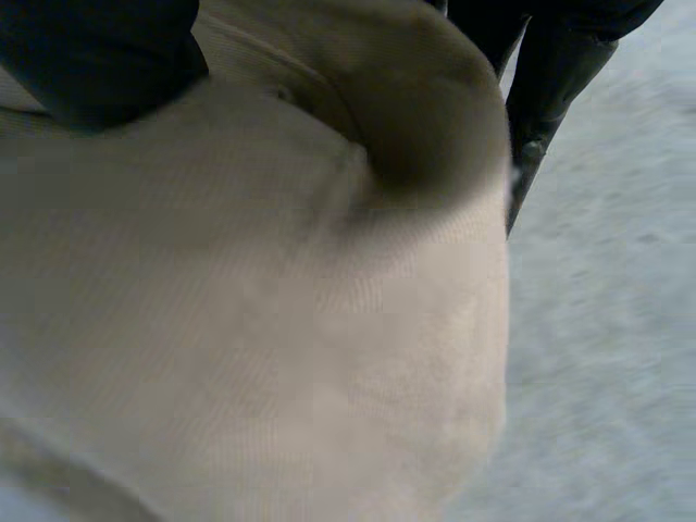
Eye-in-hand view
Question: How far is the point at (637, 274) from me, looking through this camera? Tell me briefly.
Answer: 45.4 cm.

Question: For this image, determine the depth of the point at (673, 47). Tell me briefly.
Answer: 47.0 cm, roughly.

Question: Less than 20 cm from the camera: is that where the point at (639, 422) is? (Y/N)
Answer: N

Question: Please give distance of the point at (619, 270) from the point at (637, 274). Tell me briefly.
Answer: Looks like 1.8 cm.

Question: Is the point at (560, 484) out past 57 cm from the camera? (Y/N)
Answer: N

